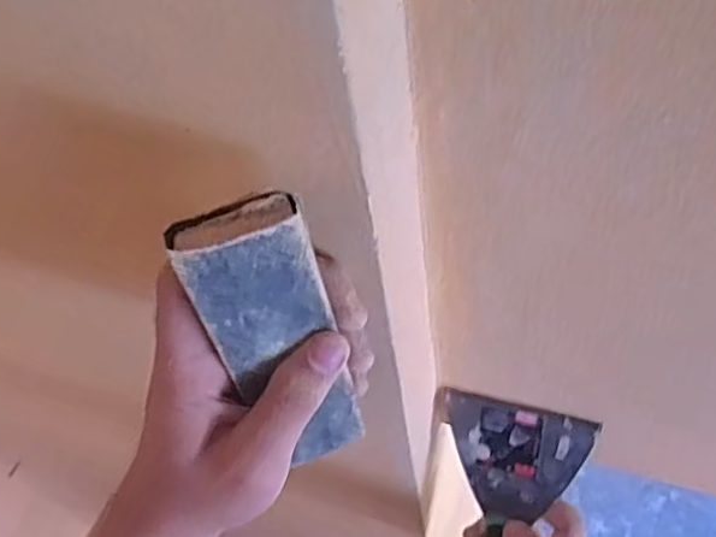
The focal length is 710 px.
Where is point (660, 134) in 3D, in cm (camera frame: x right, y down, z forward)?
(10.4, -4.6, 24.0)

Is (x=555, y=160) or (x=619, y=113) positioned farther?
(x=555, y=160)

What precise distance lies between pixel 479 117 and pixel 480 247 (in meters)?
0.077

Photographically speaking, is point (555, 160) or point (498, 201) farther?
point (498, 201)

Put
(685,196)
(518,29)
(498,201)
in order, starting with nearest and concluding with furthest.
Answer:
(518,29)
(685,196)
(498,201)

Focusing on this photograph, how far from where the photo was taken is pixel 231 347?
0.834ft

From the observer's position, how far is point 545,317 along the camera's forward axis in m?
0.349

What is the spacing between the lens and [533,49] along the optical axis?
23.2 centimetres

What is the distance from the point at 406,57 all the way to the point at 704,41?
9.8 cm

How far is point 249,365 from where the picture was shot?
0.864 feet

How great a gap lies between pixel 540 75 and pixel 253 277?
4.64 inches

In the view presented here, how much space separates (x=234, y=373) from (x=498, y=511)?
27.7 centimetres

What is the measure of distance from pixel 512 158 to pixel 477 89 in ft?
0.110

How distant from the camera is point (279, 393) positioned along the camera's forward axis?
0.261 meters

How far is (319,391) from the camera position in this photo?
26.5 centimetres

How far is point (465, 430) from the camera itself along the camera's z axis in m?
0.455

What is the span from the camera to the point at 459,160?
0.934 ft

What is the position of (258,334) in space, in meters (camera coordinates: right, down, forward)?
(-0.035, 0.023, 0.254)

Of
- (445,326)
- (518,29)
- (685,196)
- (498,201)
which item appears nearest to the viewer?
(518,29)

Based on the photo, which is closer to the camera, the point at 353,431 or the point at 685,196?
the point at 685,196

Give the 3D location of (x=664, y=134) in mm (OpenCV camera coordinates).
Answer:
(105, -46, 240)

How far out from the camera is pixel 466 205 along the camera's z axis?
0.999ft

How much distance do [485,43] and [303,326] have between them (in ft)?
0.384
